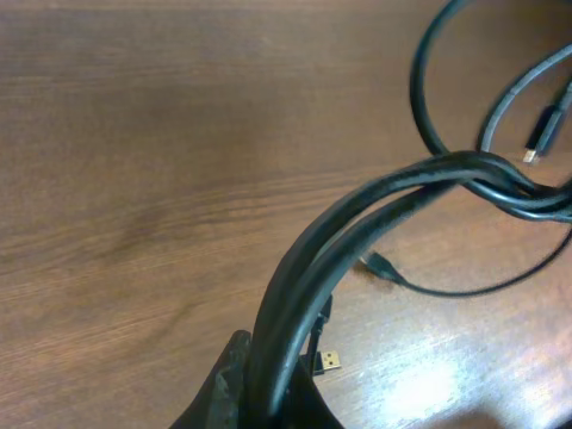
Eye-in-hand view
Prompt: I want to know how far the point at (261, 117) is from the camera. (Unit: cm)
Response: around 44.4 cm

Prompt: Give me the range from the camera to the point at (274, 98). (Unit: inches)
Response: around 18.1 in

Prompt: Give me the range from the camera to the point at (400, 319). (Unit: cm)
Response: around 41.8 cm

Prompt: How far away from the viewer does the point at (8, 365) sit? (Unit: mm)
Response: around 284 mm

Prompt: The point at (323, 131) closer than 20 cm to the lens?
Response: no

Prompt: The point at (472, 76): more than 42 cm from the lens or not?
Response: yes

